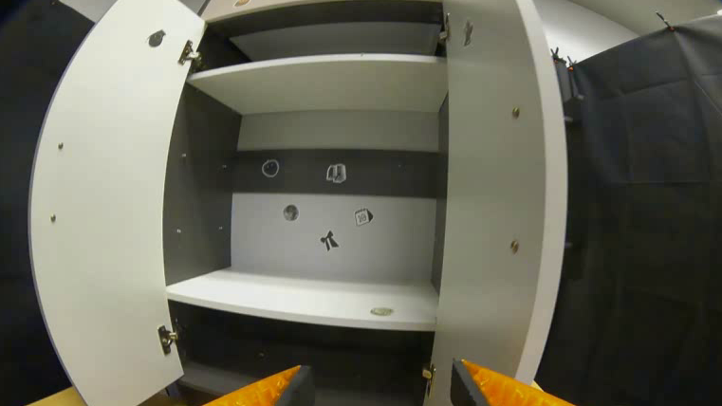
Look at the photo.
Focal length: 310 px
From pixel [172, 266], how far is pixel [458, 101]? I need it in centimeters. It comes to 56.2 centimeters.
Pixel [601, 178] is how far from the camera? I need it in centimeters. The depth is 80.7 centimeters.
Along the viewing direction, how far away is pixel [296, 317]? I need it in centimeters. The depth is 43.1 centimeters.
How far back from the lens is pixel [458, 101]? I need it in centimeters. Approximately 35.4 centimeters.
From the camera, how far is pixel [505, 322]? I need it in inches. Estimated at 6.8 inches.
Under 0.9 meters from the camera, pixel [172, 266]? Yes
